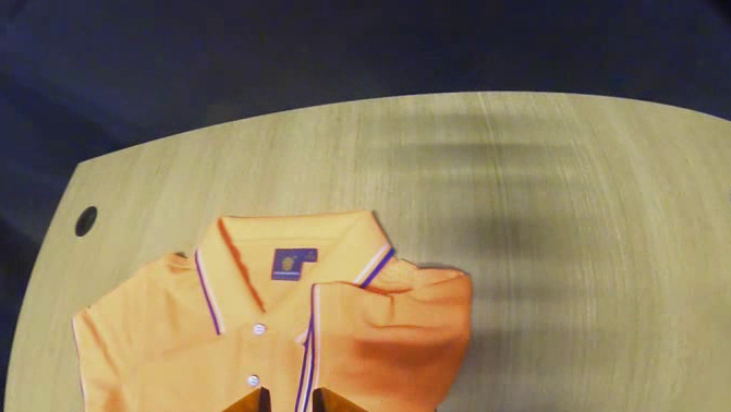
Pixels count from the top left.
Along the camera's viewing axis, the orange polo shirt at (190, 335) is 25.0 cm out.
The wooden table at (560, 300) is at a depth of 21.3 cm.
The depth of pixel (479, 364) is 20.3 cm.
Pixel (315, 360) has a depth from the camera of 21.3 cm.
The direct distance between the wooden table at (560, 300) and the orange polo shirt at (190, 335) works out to 29.5 cm.
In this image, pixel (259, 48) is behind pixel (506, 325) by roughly 6.5 cm.
